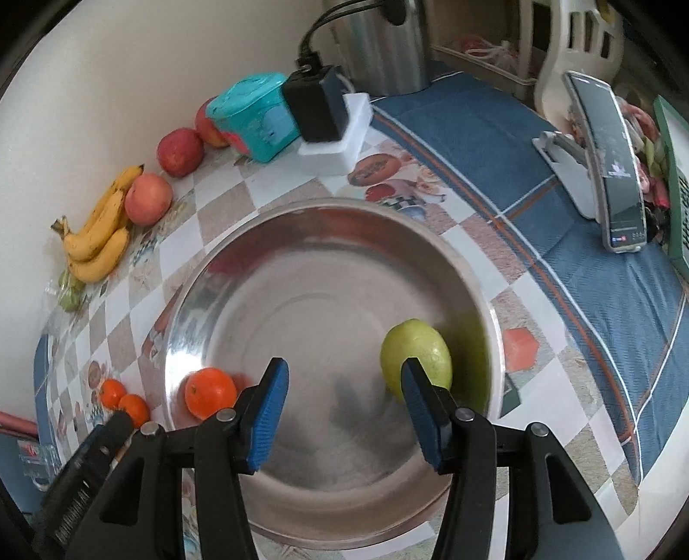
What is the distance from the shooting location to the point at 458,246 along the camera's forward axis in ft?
0.594

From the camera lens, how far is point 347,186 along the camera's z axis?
9.03 inches

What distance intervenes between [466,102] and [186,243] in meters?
0.372

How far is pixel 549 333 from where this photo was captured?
0.457 ft

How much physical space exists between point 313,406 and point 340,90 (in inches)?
9.92

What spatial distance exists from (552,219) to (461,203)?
8.7cm

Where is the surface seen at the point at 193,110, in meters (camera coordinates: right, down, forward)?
(-0.241, -0.278, 0.311)

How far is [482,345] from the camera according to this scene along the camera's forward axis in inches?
4.95

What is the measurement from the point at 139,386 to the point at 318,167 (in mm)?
289

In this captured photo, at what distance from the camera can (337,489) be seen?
133 millimetres

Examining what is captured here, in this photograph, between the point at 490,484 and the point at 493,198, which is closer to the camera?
the point at 490,484

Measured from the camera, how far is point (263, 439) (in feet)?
0.233

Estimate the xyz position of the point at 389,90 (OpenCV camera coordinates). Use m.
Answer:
(0.059, -0.250, 0.280)

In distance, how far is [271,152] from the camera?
263mm

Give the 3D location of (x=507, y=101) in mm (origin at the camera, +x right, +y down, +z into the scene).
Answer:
(217, -244, 244)

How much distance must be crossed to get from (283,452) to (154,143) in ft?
1.545

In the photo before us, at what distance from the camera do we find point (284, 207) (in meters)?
0.191

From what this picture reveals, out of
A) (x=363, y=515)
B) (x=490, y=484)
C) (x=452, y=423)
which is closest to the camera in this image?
(x=490, y=484)

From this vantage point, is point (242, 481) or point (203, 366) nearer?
point (242, 481)

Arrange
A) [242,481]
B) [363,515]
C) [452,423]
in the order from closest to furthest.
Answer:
[452,423]
[363,515]
[242,481]

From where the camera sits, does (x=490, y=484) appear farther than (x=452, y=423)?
No

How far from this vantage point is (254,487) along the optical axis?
0.136m

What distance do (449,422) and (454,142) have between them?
0.254 m
